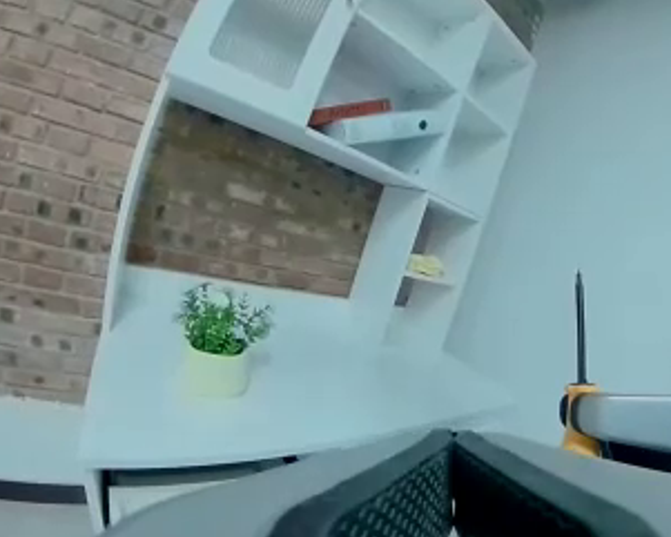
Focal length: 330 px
Q1. Can you tell how far pixel (576, 223) is from the camera (centimetres)?
A1. 102.5

Q2. Determine whether pixel (174, 61) is positioned farther from the camera than pixel (366, 201). Reply YES or NO.
A2. NO

Q3. How far do you reckon pixel (493, 188) is from pixel (576, 223) (centimetres)?
A3. 35.9

Q4. How far is pixel (567, 108) to pixel (366, 201) (centimetres)?
A4. 96.5

Q5. How far away does pixel (538, 90) sit from the point where this was shot (centimetres)?
A5. 125.7

